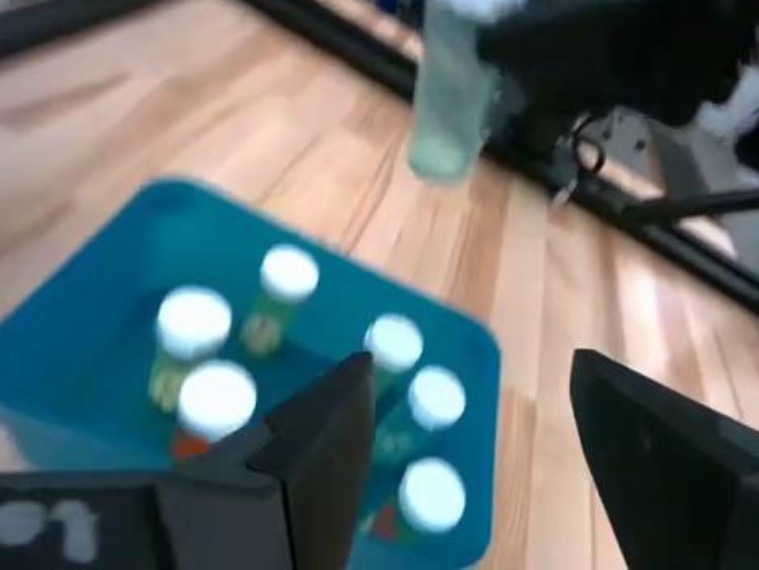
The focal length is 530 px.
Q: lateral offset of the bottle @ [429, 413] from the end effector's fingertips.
Roughly 1.1 cm to the left.
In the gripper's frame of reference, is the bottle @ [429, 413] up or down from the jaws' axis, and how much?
Move the gripper 8.0 cm down.
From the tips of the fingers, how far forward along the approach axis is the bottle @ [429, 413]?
About 10.4 cm along the axis.
